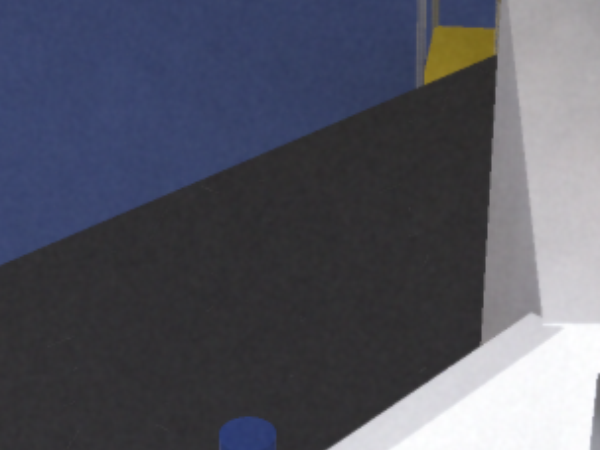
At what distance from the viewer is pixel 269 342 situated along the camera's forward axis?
3.876 feet

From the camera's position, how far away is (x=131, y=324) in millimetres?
1203

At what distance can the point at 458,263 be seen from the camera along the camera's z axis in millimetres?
1271

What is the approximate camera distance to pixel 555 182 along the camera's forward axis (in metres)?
0.55

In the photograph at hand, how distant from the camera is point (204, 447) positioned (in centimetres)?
107.8

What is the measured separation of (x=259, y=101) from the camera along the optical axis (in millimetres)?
2925

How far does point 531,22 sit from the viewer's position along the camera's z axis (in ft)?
2.17

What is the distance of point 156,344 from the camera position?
118.1 centimetres
